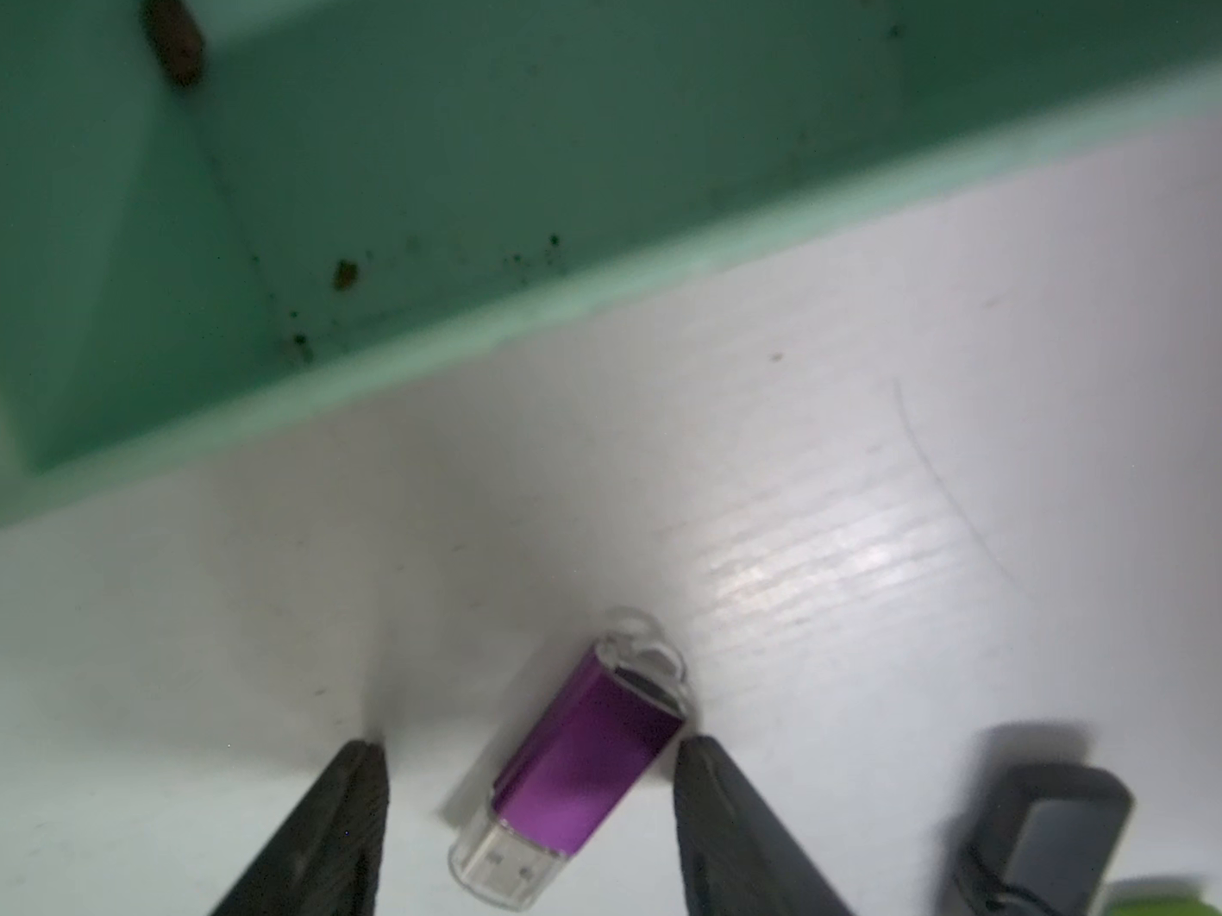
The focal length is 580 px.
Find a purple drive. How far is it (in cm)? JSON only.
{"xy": [616, 715], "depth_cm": 8.4}
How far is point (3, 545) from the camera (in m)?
0.086
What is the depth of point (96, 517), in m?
0.084
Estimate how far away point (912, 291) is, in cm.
6.9
